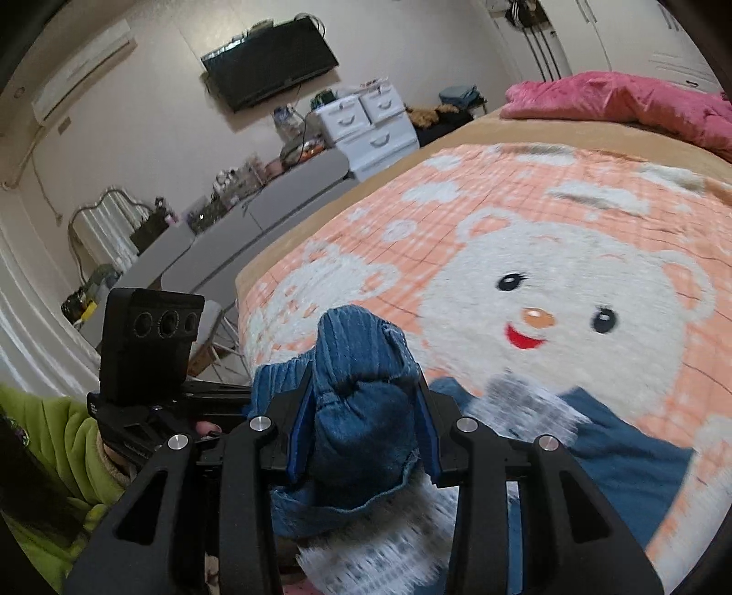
Work out how far the surface at [233, 205] is from the camera's viewpoint.
The camera is separated from the surface at [233, 205] by 140.9 centimetres.
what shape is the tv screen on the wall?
rectangular
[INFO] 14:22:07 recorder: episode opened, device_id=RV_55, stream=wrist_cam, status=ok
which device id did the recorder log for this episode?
The recorder logged device id RV_55.
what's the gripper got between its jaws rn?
bunched-up blue fabric
Give me the range from the camera to the blanket @ [526, 228].
Measured from the camera, the blanket @ [526, 228] is 31.6 centimetres away.
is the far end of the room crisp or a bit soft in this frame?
a bit soft
